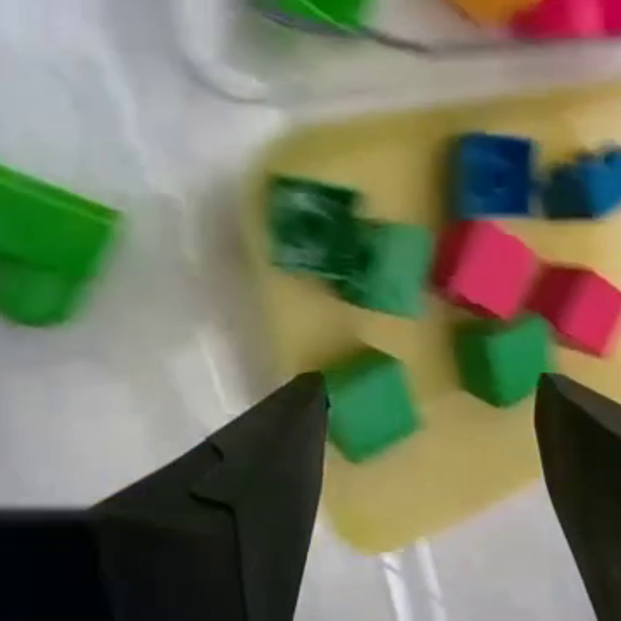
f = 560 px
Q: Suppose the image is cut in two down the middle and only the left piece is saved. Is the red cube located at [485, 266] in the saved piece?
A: no
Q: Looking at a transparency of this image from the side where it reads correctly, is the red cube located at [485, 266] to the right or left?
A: right
